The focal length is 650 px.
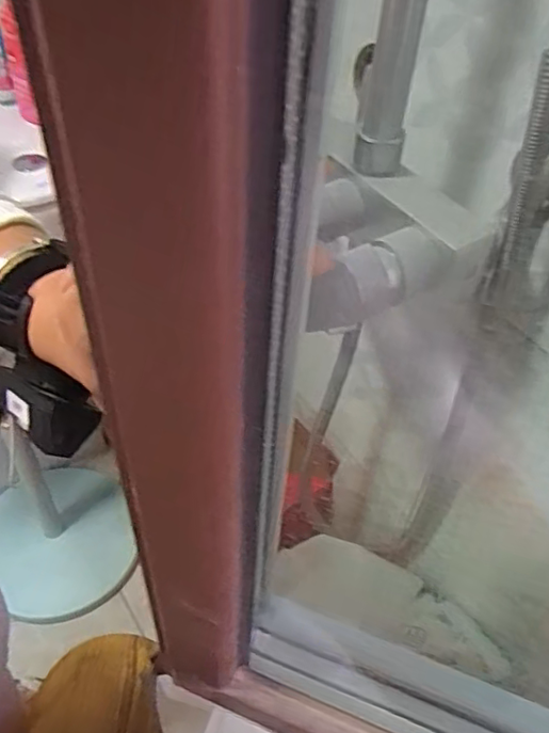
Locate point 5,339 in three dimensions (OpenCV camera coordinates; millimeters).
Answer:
(-134, -13, 325)

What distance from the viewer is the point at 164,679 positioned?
2.166 ft

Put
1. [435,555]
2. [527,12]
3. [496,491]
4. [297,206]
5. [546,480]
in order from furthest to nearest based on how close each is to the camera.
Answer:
[435,555] → [496,491] → [546,480] → [527,12] → [297,206]

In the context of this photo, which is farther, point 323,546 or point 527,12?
point 323,546

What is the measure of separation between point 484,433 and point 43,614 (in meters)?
1.161

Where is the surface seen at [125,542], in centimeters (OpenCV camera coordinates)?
(-33.5, 39.6, 144.0)

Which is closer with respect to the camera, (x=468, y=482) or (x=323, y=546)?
(x=468, y=482)

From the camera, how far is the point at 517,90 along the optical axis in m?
0.400

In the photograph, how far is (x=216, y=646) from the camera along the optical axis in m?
0.302

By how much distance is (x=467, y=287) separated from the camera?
0.419 m

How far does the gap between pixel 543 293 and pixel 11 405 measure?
34.2 centimetres

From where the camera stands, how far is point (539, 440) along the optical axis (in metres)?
0.487

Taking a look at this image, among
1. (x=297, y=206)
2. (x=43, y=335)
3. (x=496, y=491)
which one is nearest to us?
(x=297, y=206)

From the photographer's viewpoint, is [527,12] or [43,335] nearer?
[43,335]

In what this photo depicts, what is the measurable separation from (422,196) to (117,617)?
1.277 m

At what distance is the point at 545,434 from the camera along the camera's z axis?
18.90 inches

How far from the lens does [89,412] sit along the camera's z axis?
346 mm

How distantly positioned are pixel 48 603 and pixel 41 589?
3.5 cm

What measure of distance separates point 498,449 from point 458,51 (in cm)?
29.8

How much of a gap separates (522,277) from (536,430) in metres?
0.120

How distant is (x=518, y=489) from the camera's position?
528mm

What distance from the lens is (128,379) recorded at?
6.99 inches

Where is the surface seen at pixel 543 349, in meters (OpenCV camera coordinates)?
(0.189, -0.012, 0.456)
